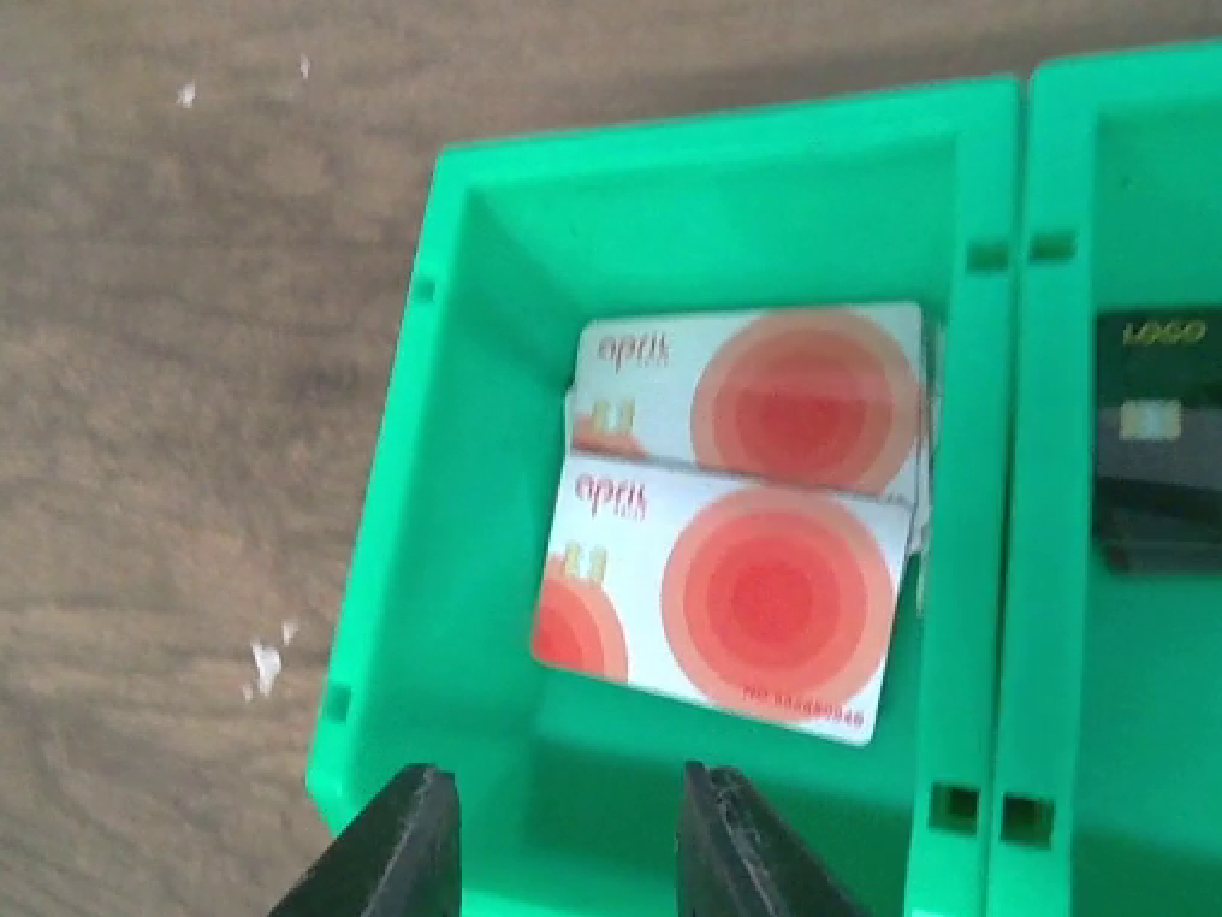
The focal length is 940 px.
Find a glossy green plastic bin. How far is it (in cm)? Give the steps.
Pixel: (881, 196)
Opposite edges: (359, 532), (1000, 563)
Span in the image = sqrt((1000 - 359)^2 + (563 - 532)^2) = 642 px
True span: about 11.9 cm
Depth = focal length * true span / span in the image = 940 * 11.9 / 642 = 17.4 cm
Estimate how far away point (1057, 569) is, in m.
0.14
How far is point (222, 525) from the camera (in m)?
0.32
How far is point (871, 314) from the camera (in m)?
0.22
